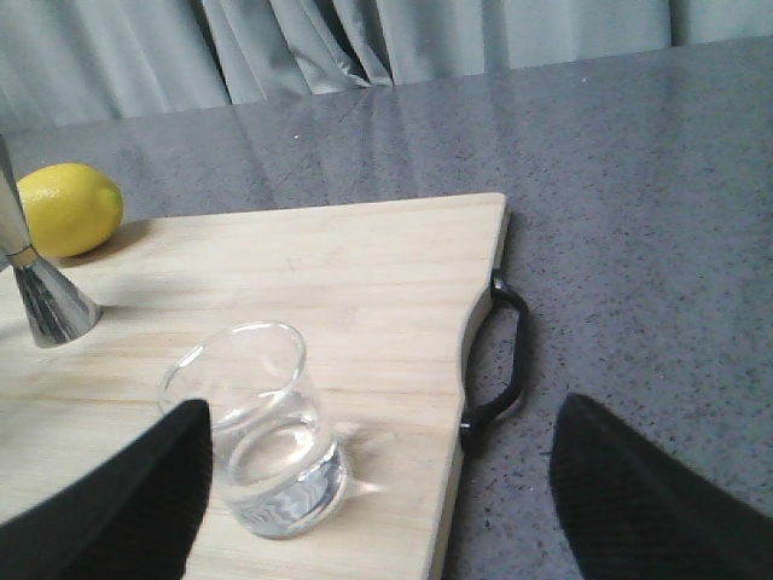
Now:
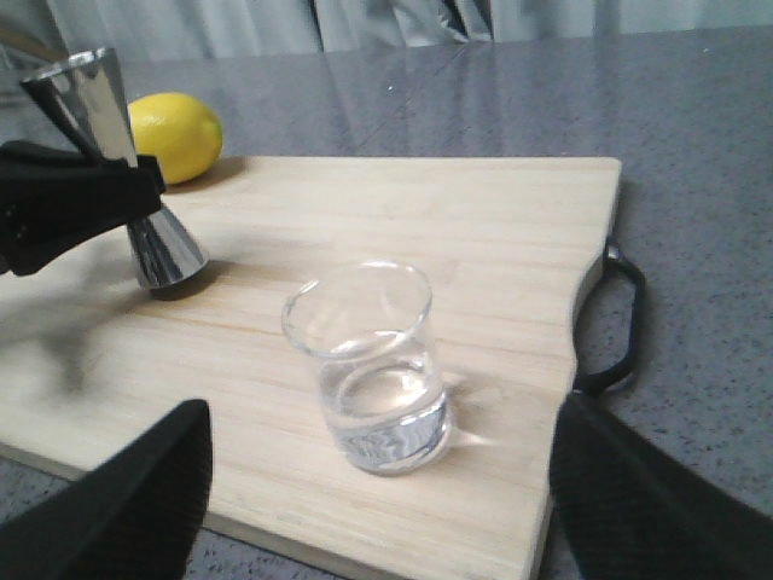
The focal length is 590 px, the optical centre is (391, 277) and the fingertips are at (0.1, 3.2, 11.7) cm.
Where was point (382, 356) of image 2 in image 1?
[269, 416]
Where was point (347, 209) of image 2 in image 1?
[250, 265]
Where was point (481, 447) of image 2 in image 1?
[375, 495]
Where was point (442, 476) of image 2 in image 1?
[338, 531]
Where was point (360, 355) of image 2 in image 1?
[246, 420]
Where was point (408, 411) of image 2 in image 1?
[299, 468]
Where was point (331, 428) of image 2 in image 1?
[227, 498]
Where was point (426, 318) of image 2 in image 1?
[303, 373]
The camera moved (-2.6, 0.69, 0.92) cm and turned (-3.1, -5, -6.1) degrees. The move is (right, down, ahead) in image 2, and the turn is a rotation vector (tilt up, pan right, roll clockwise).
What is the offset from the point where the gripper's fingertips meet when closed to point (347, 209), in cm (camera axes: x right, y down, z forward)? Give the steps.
Match in image 1: (250, 265)
Lens distortion: small
Without the rotation = (250, 265) rotated by (3.1, 5, 6.1) degrees = (307, 221)
Shift in x = 307 - 347 = -40 px
Pixels from centre = 307 - 391 = -84 px
Depth = (focal length · move right - pixels from centre · move ahead) / shift = (590 · (-2.6) - (-84) · 0.92) / (-40) = (-1534 - (-77.28)) / (-40) = -1456.72 / (-40) = 36.4 cm
Right of the camera = (x - centre x) · depth / focal length = (347 - 391) · 36.4 / 590 = -2.7 cm
Down from the camera = (y - centre y) · depth / focal length = (209 - 277) · 36.4 / 590 = -4.2 cm
From the fingertips = (right, down, depth) - fingertips = (-2.7, -4.2, 36.4) - (0.1, 3.2, 11.7) = (-2.8, -7.4, 24.7) cm
Between the fingers? no
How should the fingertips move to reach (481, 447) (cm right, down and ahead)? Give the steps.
Match in image 1: (375, 495)
Lens distortion: small
Without the rotation = (375, 495) rotated by (3.1, 5, 6.1) degrees = (405, 459)
Shift in x = 405 - 481 = -76 px
Pixels from centre = 405 - 391 = 14 px
Depth = (focal length · move right - pixels from centre · move ahead) / shift = (590 · (-2.6) - 14 · 0.92) / (-76) = (-1534 - 12.88) / (-76) = -1546.88 / (-76) = 20.4 cm
Right of the camera = (x - centre x) · depth / focal length = (481 - 391) · 20.4 / 590 = 3.1 cm
Down from the camera = (y - centre y) · depth / focal length = (447 - 277) · 20.4 / 590 = 5.9 cm
From the fingertips = (right, down, depth) - fingertips = (3.1, 5.9, 20.4) - (0.1, 3.2, 11.7) = (3.0, 2.7, 8.7) cm
Between the fingers? no
